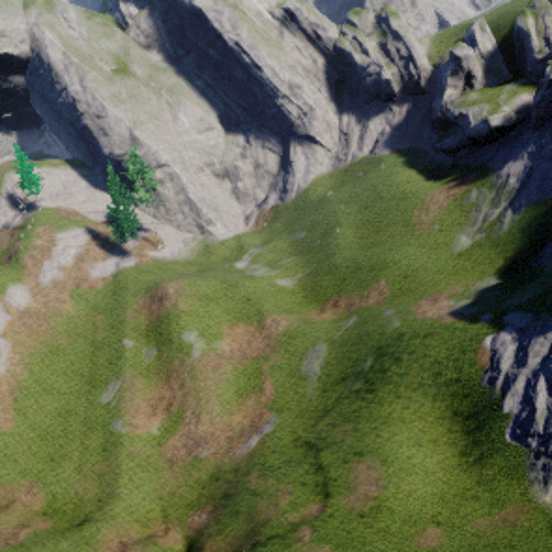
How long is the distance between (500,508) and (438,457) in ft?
18.3

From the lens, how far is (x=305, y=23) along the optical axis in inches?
3262

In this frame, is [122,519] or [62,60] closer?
[122,519]

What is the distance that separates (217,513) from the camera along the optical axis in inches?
1571

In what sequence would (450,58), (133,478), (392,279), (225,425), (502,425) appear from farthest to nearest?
(450,58) → (392,279) → (225,425) → (133,478) → (502,425)

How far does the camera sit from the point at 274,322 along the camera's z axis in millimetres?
56747

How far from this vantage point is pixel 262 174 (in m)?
83.8

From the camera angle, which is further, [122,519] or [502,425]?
[122,519]

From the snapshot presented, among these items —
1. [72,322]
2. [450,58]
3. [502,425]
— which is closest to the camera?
[502,425]

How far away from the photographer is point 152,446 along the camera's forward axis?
47720mm

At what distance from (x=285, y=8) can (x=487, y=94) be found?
3000 centimetres

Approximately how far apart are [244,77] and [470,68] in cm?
2759

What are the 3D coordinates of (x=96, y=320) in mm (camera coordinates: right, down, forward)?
(-19164, 4886, 62026)

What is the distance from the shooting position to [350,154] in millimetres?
79041

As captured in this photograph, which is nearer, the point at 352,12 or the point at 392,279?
the point at 392,279

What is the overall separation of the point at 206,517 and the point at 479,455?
1865 cm

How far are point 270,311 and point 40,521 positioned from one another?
93.0 ft

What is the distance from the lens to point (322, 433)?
141ft

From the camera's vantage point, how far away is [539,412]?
118 feet

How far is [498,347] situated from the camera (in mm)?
41119

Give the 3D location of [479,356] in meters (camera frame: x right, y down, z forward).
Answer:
(13.43, 5.69, 41.60)

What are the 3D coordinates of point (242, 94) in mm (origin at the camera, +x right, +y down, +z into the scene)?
(-5005, -23172, 85086)

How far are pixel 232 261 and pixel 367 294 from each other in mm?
20672
